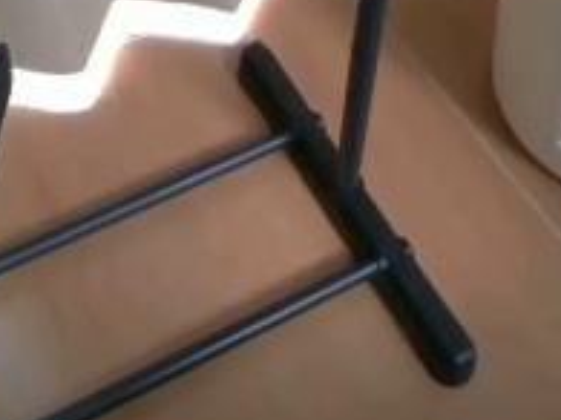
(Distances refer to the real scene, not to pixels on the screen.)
(1) how far away is point x=182, y=10 from point x=81, y=404
Solution: 45.3 centimeters
(2) Give the depth of point x=81, y=404 relative to the camera.
Solution: 82.4 centimeters
(3) What distance is point x=484, y=119 from the camera at?
Solution: 100.9 centimeters
(4) Estimate the distance that separates point x=185, y=300 and point x=179, y=125.
Solution: 20.7 centimeters
(5) What is the distance between point x=481, y=381 and point x=484, y=119, measured point to point?
Solution: 29.4 centimeters
(6) Tell me the distance from the camera to point x=185, y=300.
Solution: 89.4 centimeters
